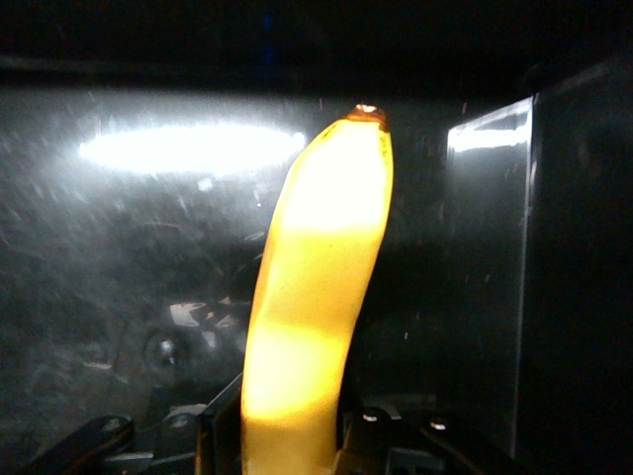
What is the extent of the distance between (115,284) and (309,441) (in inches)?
3.70

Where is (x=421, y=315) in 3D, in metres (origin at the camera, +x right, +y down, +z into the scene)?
(0.043, 0.031, 0.161)

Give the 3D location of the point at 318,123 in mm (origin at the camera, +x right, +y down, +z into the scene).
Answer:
(0, -45, 147)

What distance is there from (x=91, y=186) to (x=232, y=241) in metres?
0.056

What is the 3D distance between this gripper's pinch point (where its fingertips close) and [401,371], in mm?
46

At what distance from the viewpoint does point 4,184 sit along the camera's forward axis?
0.140 m

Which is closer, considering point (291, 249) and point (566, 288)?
point (291, 249)

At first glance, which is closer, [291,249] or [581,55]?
[291,249]

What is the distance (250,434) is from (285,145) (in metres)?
0.100

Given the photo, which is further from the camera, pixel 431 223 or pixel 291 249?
pixel 431 223

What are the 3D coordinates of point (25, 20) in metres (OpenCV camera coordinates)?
(-0.087, -0.065, 0.113)

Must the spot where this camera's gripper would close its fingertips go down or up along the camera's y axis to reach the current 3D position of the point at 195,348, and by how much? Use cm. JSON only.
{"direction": "up", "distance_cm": 1.9}

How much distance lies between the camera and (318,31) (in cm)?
12.0

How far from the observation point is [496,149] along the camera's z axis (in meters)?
0.154

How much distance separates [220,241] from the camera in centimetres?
15.0

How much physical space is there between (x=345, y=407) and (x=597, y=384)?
0.089 metres

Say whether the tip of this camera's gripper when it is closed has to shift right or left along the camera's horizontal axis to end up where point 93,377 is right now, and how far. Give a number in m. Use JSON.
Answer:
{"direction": "left", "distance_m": 0.080}

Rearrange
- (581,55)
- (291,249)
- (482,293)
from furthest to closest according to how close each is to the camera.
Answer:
(482,293) → (581,55) → (291,249)

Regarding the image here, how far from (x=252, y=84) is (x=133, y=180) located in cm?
5.8

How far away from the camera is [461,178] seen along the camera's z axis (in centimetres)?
15.4

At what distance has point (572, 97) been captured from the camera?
0.137 m

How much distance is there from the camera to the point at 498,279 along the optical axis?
0.530 feet

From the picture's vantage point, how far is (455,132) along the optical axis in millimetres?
152

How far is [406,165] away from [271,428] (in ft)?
0.347

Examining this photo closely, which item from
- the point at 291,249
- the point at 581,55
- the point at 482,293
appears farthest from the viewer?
the point at 482,293

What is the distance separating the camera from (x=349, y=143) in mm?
102

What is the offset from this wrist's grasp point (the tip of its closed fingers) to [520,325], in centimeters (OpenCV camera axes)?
(9.7, -2.6, 0.1)
